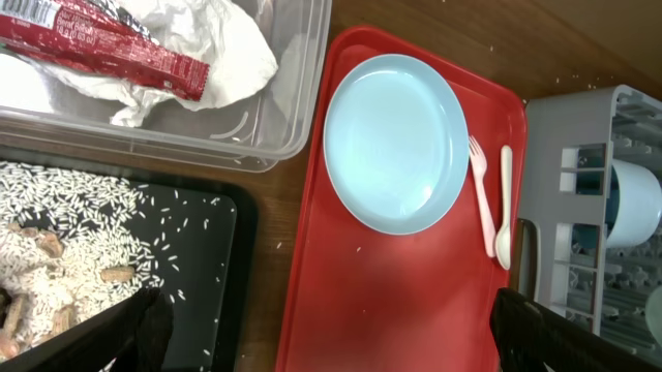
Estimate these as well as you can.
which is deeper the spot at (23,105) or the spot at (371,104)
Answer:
the spot at (371,104)
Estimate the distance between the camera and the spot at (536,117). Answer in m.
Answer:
~0.451 m
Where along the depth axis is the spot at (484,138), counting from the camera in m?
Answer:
~0.426 m
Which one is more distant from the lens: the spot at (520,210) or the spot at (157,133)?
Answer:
the spot at (520,210)
